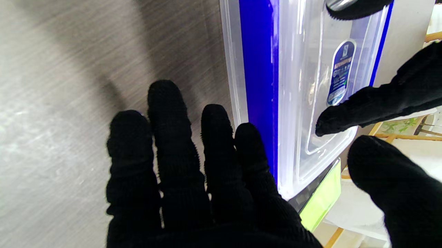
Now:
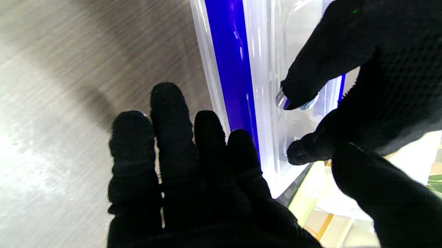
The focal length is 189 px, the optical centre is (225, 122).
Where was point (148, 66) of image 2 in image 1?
[172, 52]
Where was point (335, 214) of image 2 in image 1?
[345, 229]
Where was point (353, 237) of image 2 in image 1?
out of view
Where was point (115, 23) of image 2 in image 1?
[145, 6]
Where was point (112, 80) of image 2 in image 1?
[135, 63]
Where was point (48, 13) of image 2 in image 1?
out of view
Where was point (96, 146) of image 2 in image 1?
hidden
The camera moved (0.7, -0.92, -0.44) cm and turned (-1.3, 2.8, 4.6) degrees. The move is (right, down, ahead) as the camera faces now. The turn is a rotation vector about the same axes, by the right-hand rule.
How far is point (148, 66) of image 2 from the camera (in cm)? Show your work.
In image 1: (172, 52)
Lens distortion: small
With the camera's turn undone = (172, 52) rotated by (1.3, -2.8, -4.6) degrees = (156, 51)
Disparity in y = 51 − 66 = -15 px
Pixels from centre = 51 − 122 = -71 px
Depth = (focal length × move down − pixels from centre × move ahead) / disparity = (189 × (-0.92) − (-71) × (-0.44)) / (-15) = (-173.88 − 31.24) / (-15) = -205.12 / (-15) = 13.7 cm
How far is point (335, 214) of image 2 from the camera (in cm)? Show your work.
In image 1: (345, 229)
Lens distortion: small
With the camera's turn undone = (345, 229) rotated by (1.3, -2.8, -4.6) degrees = (339, 211)
Disparity in x = 339 − 335 = 4 px, too small to triangulate
Depth ≈ 44.4 cm
